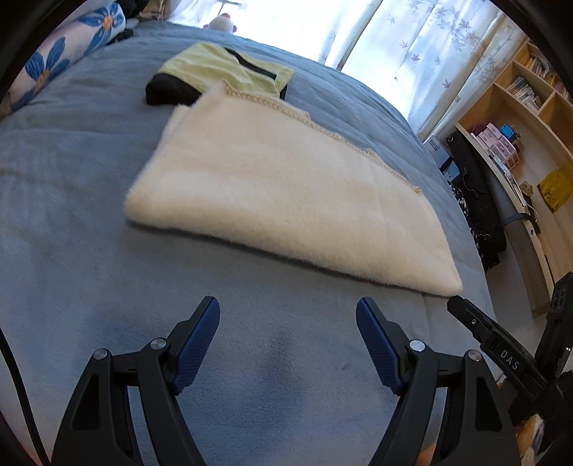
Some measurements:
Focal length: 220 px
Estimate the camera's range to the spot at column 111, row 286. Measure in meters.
0.140 m
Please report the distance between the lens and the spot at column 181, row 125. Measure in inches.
9.3 in
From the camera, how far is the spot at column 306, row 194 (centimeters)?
24.3 cm
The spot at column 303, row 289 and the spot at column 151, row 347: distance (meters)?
0.169 m
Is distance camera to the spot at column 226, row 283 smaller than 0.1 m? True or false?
False
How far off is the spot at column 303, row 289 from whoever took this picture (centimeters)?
22.0 cm
